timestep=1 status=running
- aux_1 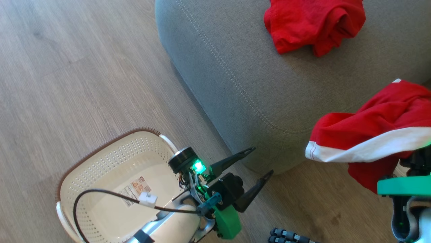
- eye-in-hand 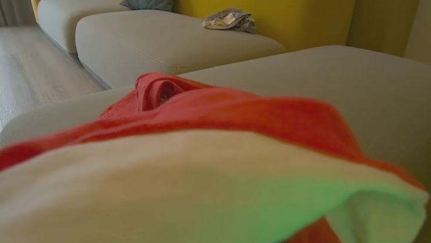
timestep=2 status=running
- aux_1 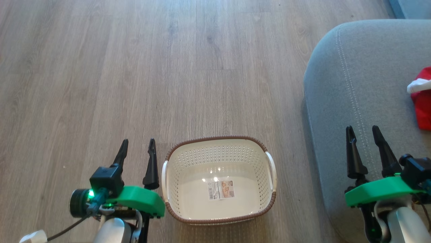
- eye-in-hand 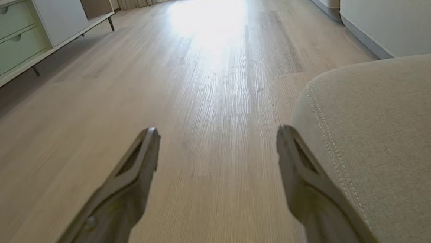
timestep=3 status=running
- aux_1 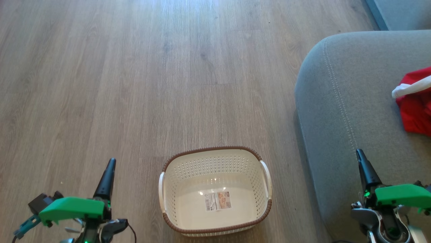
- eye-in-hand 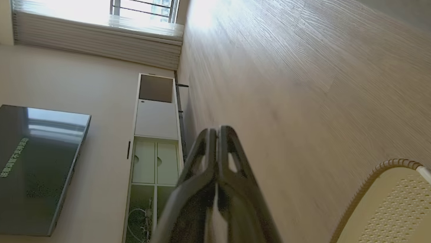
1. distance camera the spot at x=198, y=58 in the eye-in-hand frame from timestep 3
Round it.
The spot at x=198, y=58 in the eye-in-hand frame from timestep 3 sits about 99 inches away.
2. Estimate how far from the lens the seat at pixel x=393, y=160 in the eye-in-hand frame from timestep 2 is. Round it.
Somewhere near 11 inches.
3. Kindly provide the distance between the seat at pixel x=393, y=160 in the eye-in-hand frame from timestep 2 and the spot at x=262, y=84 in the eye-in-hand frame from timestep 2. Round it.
I get 37 inches.
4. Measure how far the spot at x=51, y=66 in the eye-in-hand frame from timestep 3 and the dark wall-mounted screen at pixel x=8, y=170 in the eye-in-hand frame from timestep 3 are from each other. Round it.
About 62 inches, straight-line.
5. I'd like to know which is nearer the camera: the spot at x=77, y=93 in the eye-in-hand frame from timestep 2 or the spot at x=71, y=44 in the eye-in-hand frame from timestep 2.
The spot at x=77, y=93 in the eye-in-hand frame from timestep 2 is closer to the camera.
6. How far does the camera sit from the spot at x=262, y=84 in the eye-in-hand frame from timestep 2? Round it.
47 inches from the camera.
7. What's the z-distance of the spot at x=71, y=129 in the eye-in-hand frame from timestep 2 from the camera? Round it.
The depth is 48 inches.
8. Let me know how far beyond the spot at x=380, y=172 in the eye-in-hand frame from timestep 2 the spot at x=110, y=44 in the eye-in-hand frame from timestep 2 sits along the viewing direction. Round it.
Estimated 75 inches.
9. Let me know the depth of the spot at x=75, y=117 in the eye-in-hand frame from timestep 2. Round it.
Estimated at 50 inches.
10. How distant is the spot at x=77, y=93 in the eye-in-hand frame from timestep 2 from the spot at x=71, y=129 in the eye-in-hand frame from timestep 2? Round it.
Approximately 15 inches.
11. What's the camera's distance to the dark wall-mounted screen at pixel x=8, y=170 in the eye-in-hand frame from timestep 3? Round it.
Roughly 73 inches from the viewpoint.
